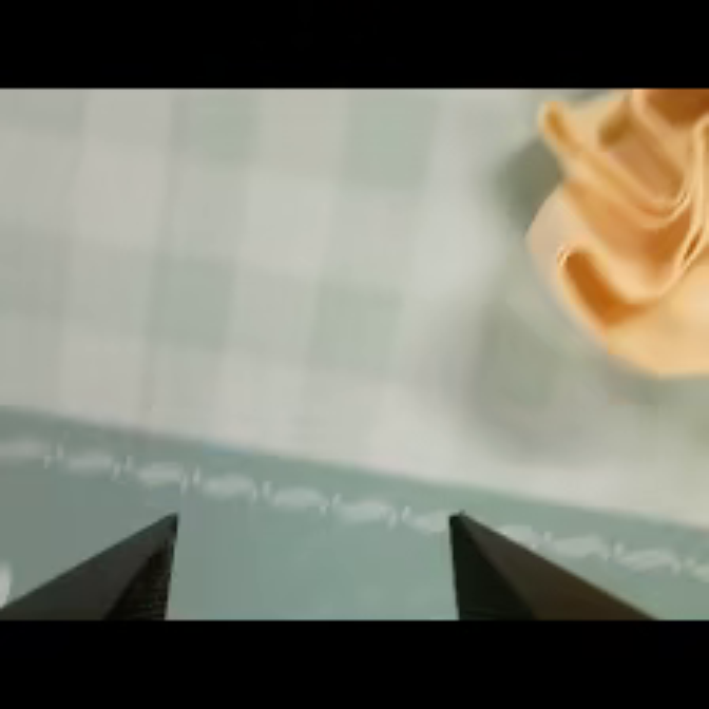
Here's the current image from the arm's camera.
Q: Distance, the spot at pixel 194,150 to the spot at pixel 419,447?
a: 0.178 m
b: 0.307 m
c: 0.530 m
d: 0.103 m
A: a
Q: Give the depth of the spot at pixel 409,219 relative to the camera.
a: 0.340 m
b: 0.505 m
A: a
Q: i need the depth for the spot at pixel 419,447
a: 1.345 m
b: 0.693 m
c: 0.357 m
A: c
Q: how far away is the spot at pixel 102,527 from the camera in this shot
a: 0.089 m
b: 0.370 m
c: 0.181 m
A: b
Q: What is the depth value of the spot at pixel 194,150?
a: 0.191 m
b: 0.340 m
A: b
Q: Range to the spot at pixel 188,504?
a: 0.366 m
b: 0.231 m
c: 0.092 m
d: 0.146 m
A: a
Q: How far off is the spot at pixel 701,378 from whoever took this picture?
a: 0.678 m
b: 1.327 m
c: 0.346 m
A: c
Q: What distance separates the spot at pixel 188,504 from the spot at pixel 102,527?
a: 0.033 m
b: 0.090 m
c: 0.046 m
d: 0.064 m
A: c
